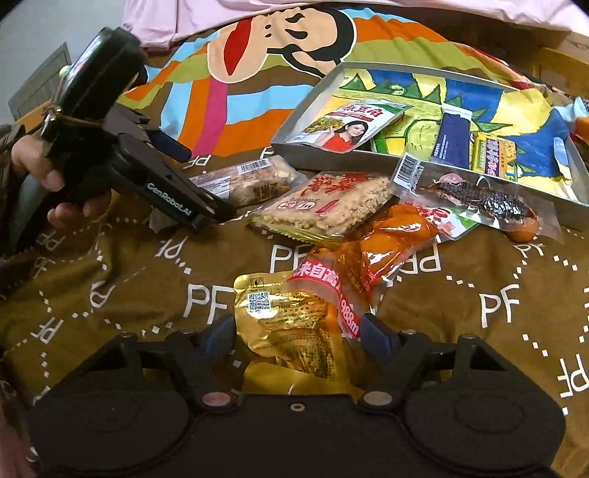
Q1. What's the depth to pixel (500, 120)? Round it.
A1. 0.28 metres.

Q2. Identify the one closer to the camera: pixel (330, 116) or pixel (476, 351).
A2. Pixel (476, 351).

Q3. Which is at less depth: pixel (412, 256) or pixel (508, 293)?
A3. Pixel (508, 293).

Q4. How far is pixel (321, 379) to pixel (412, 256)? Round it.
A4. 0.11 metres.

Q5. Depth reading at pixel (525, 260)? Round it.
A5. 0.15 metres.

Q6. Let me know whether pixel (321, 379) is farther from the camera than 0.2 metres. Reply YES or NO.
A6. NO.

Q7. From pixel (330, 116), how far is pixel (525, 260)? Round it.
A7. 0.26 metres.

